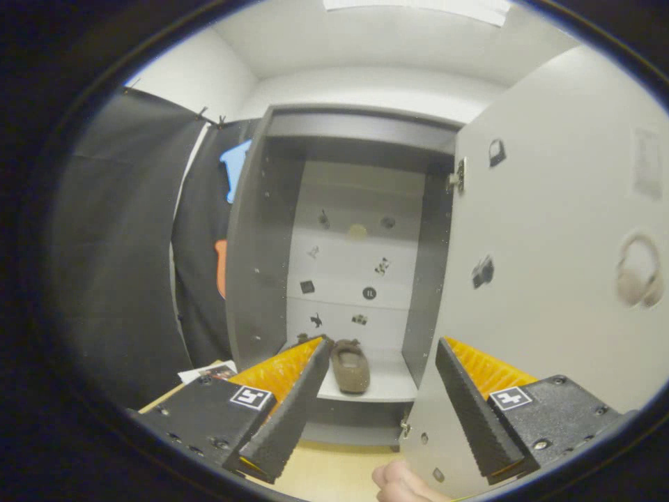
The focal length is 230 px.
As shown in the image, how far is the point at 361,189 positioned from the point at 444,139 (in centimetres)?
30.9

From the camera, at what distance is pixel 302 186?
0.620 metres

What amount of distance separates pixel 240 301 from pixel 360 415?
1.559 feet

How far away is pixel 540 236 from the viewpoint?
12.7 centimetres

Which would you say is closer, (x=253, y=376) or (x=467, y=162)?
(x=253, y=376)

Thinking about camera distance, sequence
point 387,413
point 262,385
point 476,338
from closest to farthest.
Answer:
point 262,385 → point 476,338 → point 387,413

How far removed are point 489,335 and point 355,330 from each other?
17.98 inches

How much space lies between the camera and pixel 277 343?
0.534m

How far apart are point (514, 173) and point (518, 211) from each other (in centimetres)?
4.9

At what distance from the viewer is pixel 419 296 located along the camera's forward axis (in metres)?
0.494

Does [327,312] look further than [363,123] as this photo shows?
Yes

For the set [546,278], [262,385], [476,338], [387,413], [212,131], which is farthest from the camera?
[212,131]

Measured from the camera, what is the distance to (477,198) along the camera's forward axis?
9.45 inches

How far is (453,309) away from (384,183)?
1.456 ft

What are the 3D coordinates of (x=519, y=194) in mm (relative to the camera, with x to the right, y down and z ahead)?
(168, -65, 156)

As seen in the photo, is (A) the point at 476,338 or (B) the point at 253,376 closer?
(B) the point at 253,376

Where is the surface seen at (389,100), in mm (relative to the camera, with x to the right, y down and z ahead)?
(229, -894, 902)

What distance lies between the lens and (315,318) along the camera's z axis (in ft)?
1.996

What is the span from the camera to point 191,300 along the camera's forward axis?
88.3cm

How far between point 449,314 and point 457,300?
0.031m

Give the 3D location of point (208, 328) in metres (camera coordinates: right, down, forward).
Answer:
(-0.594, 0.379, 0.869)

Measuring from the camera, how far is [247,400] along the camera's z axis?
2.66 inches

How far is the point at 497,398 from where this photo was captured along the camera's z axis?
0.171ft
